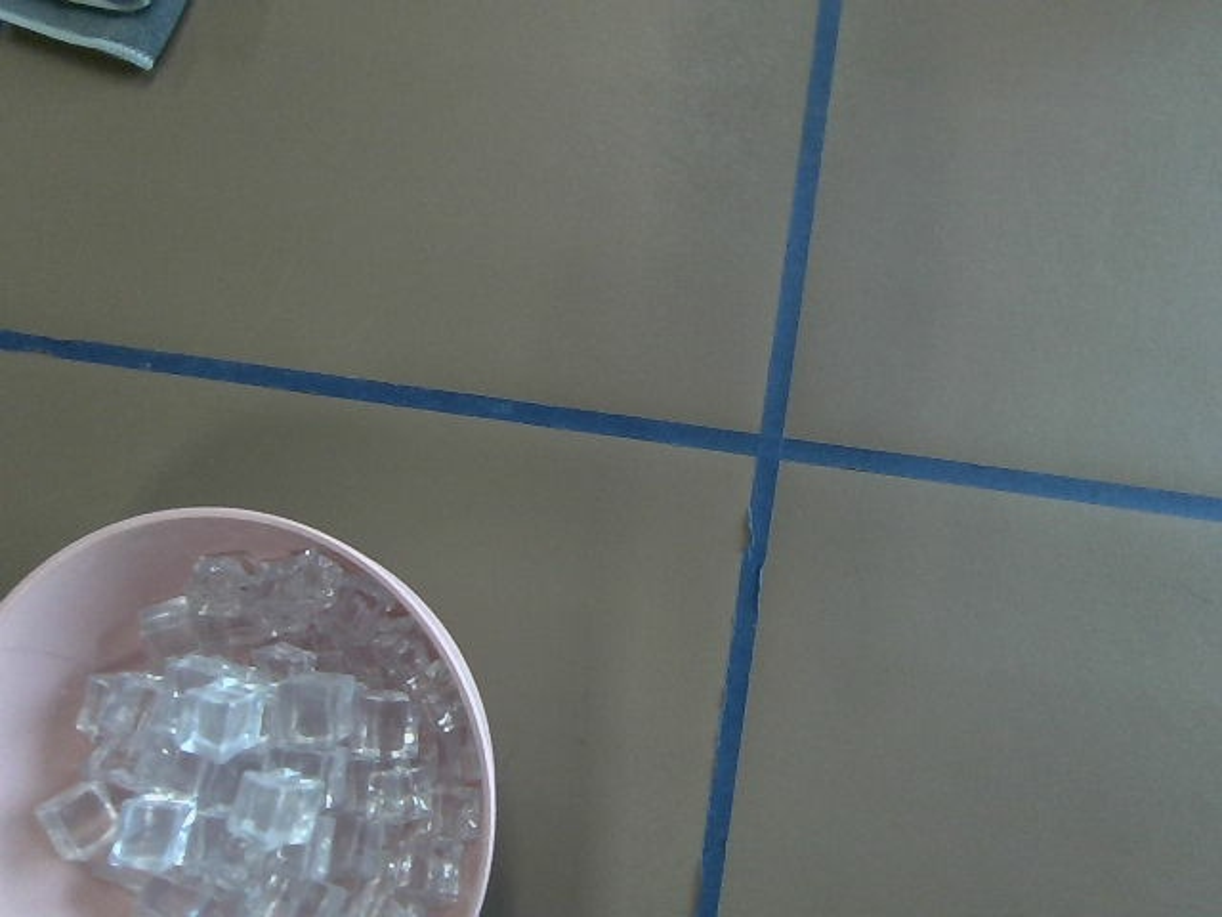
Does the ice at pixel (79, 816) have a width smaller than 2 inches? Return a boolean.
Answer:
true
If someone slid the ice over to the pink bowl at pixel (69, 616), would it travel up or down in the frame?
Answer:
up
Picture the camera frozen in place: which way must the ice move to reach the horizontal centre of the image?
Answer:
right
